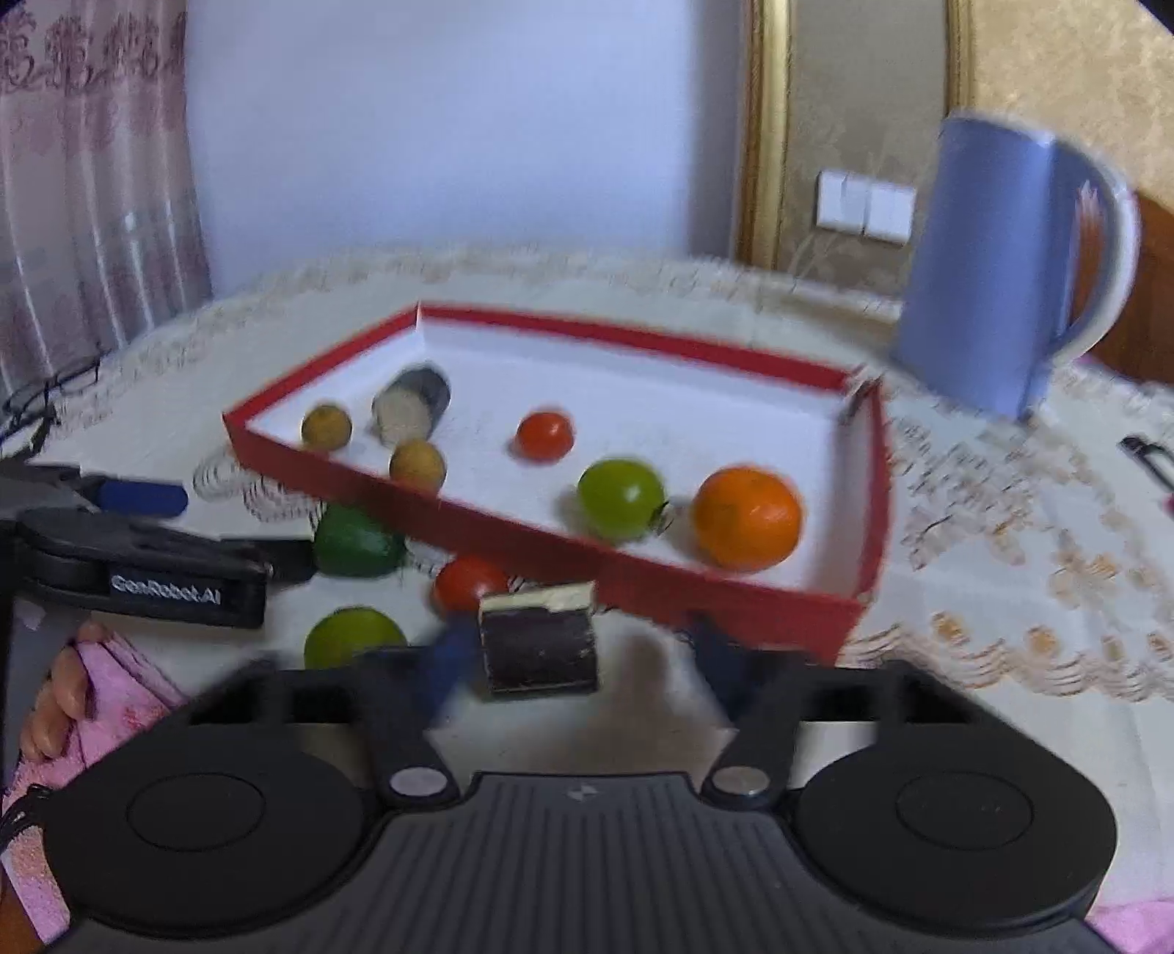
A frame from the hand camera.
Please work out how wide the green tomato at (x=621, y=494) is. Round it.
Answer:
3 centimetres
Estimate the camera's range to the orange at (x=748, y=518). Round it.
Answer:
19 centimetres
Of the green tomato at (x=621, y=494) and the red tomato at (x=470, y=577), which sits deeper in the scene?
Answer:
The green tomato
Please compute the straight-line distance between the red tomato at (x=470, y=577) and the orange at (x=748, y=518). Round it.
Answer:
10 centimetres
